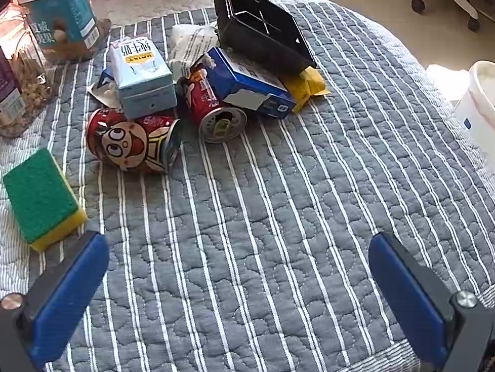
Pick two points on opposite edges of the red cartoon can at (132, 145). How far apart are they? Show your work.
Physical size ~ 4.6 cm
Opposite edges: (130, 170), (135, 119)
Size in pixels = sqrt((135 - 130)**2 + (170 - 119)**2) = 51 px
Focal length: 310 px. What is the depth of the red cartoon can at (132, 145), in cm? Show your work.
Distance = focal length * physical size / size in pixels = 310 * 4.6 / 51 = 28.0 cm
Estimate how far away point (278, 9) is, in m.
0.366
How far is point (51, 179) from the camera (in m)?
0.245
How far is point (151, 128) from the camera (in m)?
0.263
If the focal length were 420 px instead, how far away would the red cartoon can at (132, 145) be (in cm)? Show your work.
Distance = focal length * physical size / size in pixels = 420 * 4.6 / 51 = 37.9 cm
